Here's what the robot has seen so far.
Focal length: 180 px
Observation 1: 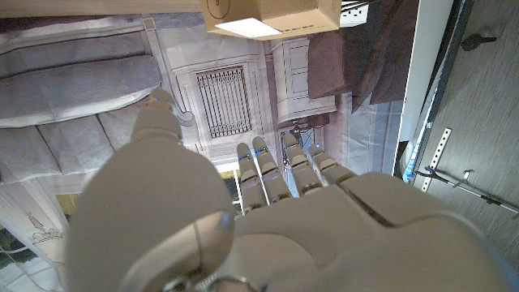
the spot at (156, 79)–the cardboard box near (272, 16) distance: 0.450 meters
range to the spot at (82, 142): 0.538 meters
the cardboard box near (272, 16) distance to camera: 0.202 meters
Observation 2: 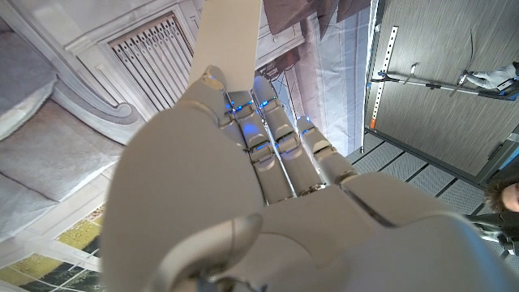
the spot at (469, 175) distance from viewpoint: 1.374 meters
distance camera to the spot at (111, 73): 0.372 meters
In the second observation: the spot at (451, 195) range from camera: 1.390 meters
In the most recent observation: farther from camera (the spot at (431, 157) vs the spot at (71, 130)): The spot at (431, 157)
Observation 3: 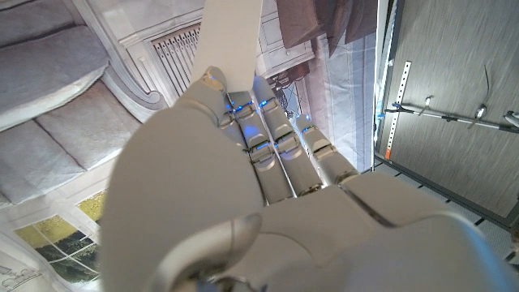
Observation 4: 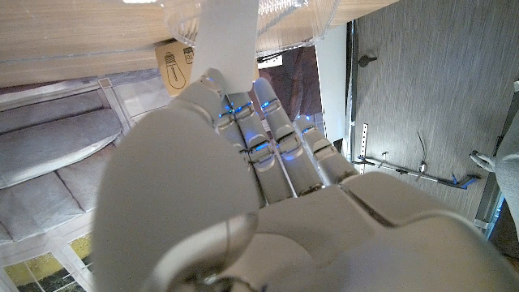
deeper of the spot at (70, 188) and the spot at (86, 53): The spot at (70, 188)
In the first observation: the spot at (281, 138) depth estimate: 0.641 meters
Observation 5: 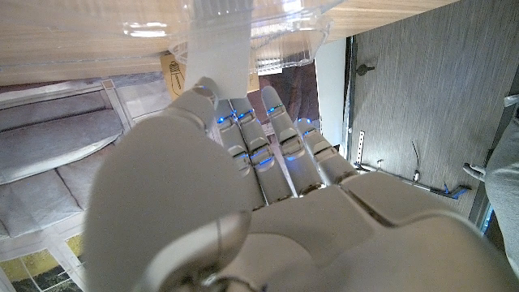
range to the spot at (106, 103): 0.565 meters
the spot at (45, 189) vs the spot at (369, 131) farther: The spot at (369, 131)
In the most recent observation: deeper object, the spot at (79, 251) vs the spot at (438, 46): The spot at (438, 46)
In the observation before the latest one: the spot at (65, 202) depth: 0.557 meters
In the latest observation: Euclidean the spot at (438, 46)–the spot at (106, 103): 1.773 meters
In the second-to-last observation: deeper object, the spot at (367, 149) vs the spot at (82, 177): The spot at (367, 149)
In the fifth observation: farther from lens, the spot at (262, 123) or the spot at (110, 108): The spot at (262, 123)
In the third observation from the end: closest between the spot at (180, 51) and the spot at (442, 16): The spot at (180, 51)
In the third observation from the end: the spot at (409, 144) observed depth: 1.644 meters
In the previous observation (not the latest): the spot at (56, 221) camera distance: 0.556 meters
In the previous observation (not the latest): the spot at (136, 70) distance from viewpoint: 0.555 meters
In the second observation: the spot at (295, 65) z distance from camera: 0.552 meters
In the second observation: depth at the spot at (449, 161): 1.454 meters
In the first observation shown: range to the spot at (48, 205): 0.624 meters
